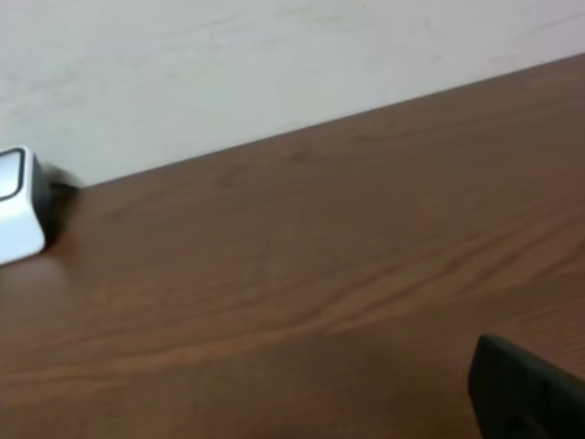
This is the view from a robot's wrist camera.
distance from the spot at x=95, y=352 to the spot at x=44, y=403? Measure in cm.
4.9 cm.

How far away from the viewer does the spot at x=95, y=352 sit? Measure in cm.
34.1 cm.

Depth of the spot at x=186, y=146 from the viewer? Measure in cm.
58.5 cm.

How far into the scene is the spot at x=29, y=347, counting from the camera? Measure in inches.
14.0 in.

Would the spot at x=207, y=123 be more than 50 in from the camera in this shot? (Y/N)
N.

